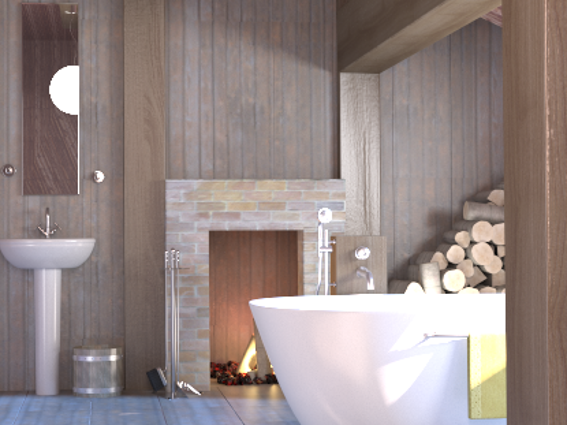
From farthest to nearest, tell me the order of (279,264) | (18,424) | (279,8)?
(279,264) → (279,8) → (18,424)

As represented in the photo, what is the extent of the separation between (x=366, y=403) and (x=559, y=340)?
2.91 metres

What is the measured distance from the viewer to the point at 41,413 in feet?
21.5

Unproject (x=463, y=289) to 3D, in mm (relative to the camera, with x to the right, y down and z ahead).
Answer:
(1091, 464, 7393)

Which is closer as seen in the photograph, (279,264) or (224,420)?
(224,420)

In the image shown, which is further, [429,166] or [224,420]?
[429,166]

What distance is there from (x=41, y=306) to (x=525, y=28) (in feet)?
17.4

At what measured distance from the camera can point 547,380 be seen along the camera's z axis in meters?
2.29

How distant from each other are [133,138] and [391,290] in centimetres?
187

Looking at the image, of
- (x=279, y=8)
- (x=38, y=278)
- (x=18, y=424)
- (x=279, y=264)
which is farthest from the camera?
(x=279, y=264)

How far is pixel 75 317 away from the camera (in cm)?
753

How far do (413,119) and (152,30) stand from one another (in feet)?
5.81

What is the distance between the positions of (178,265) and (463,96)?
2206 millimetres

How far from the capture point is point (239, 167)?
769 centimetres

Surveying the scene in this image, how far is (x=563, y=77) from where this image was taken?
229 cm

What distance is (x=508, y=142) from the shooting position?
2.50 metres

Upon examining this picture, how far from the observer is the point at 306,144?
7.76 metres

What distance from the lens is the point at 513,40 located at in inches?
97.2

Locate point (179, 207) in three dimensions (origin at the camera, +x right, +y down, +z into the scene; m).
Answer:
(-0.64, -0.03, 7.43)

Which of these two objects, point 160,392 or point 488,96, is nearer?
point 160,392

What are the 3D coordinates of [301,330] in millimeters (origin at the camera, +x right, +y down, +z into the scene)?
(74, 498, 5147)

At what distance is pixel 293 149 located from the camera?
305 inches

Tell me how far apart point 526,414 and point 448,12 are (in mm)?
3449
